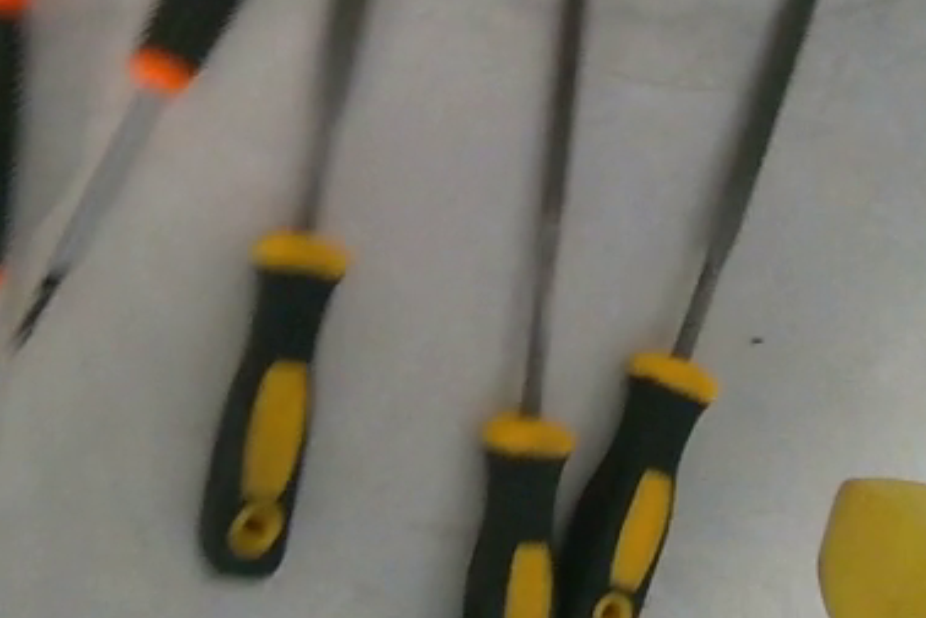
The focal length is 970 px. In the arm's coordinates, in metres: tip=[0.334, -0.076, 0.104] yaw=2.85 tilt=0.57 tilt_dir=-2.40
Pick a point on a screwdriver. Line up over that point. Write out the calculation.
Screwdriver: at (616, 535)
Going straight down, the gripper lands at: (190, 376)
Error right in the image ≈ 0.079 m
Error up in the image ≈ -0.033 m
Image right, in the arm's axes = (cos(yaw), sin(yaw)) = (cos(2.85), sin(2.85)) = (-0.958, 0.287)
Image up, in the arm's axes = (-sin(yaw), cos(yaw)) = (-0.287, -0.958)
Move = error right × image right + error up × image up = 0.079 × (-0.958, 0.287) + (-0.033) × (-0.287, -0.958) = (-0.066, 0.054) m
Target = tip + move = (0.334, -0.076) + (-0.066, 0.054) = (0.268, -0.022) m
Length of the move = √((-0.066)² + 0.054²) = 0.085 m
Lined up already (within 0.02 m)? 0.085 ≥ 0.02, so no
